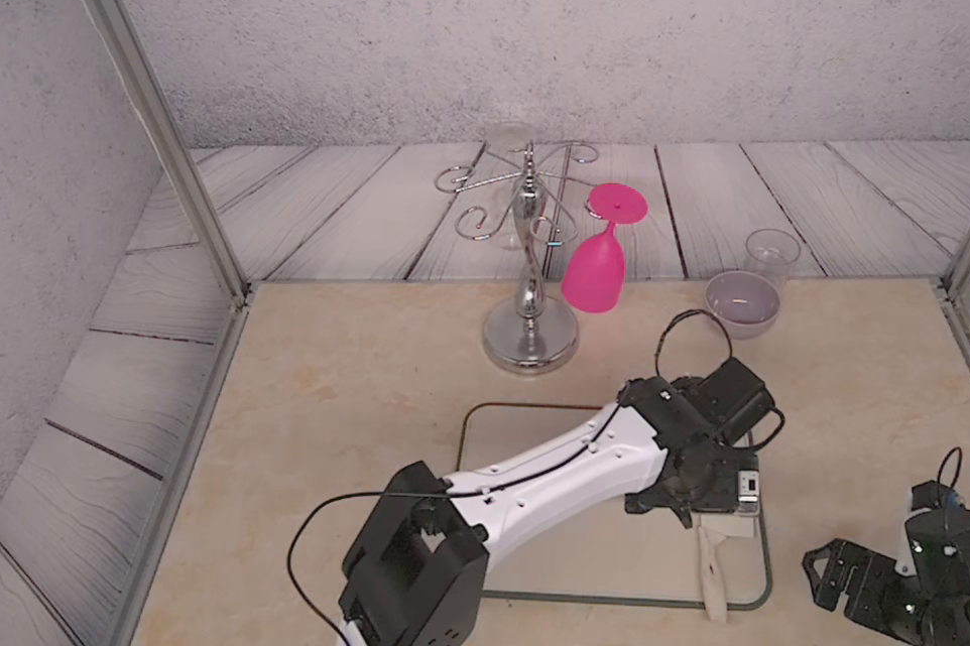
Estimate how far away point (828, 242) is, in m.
1.216
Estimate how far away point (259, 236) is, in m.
1.207
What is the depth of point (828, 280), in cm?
125.7
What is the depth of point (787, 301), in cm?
122.4
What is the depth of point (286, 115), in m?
1.044
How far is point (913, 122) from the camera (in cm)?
105.5
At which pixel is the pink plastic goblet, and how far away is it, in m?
(594, 280), 1.035 m
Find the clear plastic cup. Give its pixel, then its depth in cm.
(774, 251), 121.7 cm
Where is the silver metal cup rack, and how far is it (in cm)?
(533, 332), 115.2 cm
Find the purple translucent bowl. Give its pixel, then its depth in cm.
(740, 303), 116.7 cm
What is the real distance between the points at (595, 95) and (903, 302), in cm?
60.6
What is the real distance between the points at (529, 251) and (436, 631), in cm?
60.4
